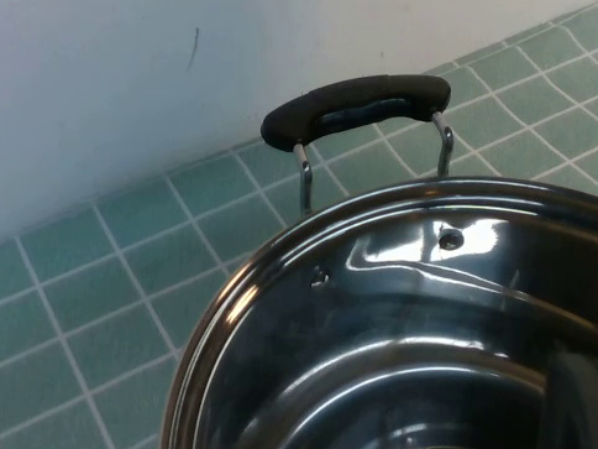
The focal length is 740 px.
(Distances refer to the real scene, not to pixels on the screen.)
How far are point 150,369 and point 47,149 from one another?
15.4cm

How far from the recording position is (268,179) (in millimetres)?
538

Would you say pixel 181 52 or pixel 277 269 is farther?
pixel 181 52

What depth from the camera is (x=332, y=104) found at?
33.5 centimetres

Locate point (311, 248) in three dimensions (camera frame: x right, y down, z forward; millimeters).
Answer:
(6, 10, 321)

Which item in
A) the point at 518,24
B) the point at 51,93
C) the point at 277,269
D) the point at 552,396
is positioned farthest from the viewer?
the point at 518,24

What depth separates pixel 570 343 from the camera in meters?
0.336

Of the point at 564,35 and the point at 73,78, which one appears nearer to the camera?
the point at 73,78

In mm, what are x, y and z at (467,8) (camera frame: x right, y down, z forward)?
(134, -172, 591)

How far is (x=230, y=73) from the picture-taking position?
505mm

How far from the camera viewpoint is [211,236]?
50.0cm

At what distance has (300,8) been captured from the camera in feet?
1.634

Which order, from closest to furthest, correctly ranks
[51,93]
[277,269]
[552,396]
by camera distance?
1. [552,396]
2. [277,269]
3. [51,93]

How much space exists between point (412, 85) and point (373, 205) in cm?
6.4

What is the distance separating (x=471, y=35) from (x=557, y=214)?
34.3cm

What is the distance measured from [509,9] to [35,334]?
448 mm

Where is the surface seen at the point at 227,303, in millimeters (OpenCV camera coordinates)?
(-29, 32, 305)

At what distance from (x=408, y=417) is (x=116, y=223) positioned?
246 mm

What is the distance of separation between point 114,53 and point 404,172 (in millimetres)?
236

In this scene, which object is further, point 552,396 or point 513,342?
point 513,342

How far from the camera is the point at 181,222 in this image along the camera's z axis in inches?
20.08

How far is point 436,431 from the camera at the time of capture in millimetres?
371

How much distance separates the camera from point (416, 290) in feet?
1.121
